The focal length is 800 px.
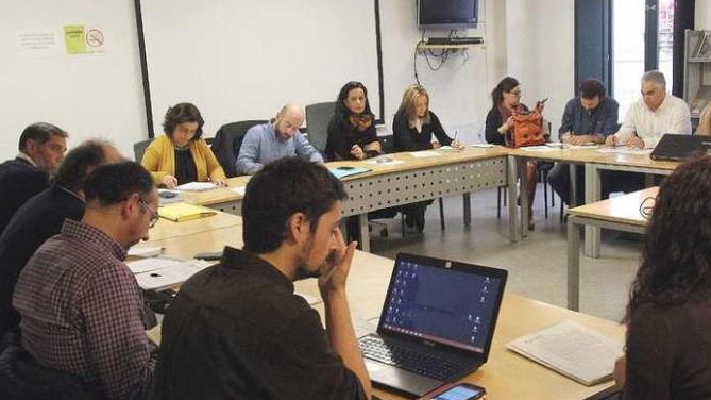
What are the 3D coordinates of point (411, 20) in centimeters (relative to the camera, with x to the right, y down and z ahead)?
(52, -164, 738)

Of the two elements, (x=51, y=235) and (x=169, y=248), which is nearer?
(x=51, y=235)

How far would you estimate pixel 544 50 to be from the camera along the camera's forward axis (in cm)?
827

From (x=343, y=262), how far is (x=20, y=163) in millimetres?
2240

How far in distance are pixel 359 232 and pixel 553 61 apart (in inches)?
156

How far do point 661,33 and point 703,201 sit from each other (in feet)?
21.9

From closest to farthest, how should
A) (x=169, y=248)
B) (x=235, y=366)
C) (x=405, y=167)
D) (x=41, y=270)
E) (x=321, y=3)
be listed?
(x=235, y=366) → (x=41, y=270) → (x=169, y=248) → (x=405, y=167) → (x=321, y=3)

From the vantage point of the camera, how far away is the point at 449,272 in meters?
1.94

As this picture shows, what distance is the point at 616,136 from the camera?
557 centimetres

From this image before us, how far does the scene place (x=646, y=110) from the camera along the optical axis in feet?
18.3

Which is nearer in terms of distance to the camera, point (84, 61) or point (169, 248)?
point (169, 248)

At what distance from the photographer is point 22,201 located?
316 cm

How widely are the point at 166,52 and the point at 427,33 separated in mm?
2603

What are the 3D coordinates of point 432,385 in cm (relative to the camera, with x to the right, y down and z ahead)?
(17, 41, 175)

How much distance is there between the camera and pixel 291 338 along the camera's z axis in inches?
52.4

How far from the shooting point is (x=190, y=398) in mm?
1332

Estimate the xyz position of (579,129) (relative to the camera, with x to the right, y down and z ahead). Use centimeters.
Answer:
(171, -54, 608)

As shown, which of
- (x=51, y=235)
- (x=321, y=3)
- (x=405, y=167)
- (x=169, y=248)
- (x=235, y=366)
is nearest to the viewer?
(x=235, y=366)

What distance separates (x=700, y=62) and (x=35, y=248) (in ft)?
20.7

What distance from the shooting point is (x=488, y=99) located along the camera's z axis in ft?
26.5

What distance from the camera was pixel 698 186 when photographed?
1479mm

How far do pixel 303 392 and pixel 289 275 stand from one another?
260mm

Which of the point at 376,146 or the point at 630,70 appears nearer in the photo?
the point at 376,146
